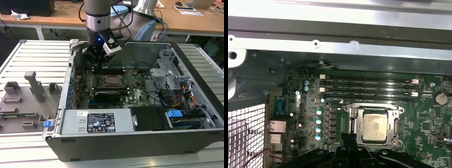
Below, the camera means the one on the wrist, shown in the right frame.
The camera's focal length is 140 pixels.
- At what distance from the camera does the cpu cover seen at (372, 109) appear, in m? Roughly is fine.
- Approx. 0.23 m
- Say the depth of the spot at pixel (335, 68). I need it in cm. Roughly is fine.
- Approx. 22 cm
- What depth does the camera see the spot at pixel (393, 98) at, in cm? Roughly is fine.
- Approx. 23 cm
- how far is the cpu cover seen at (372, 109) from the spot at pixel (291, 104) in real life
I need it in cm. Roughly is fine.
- Approx. 13 cm
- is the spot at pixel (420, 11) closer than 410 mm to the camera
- Yes
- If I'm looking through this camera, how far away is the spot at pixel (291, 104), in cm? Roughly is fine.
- Approx. 23 cm
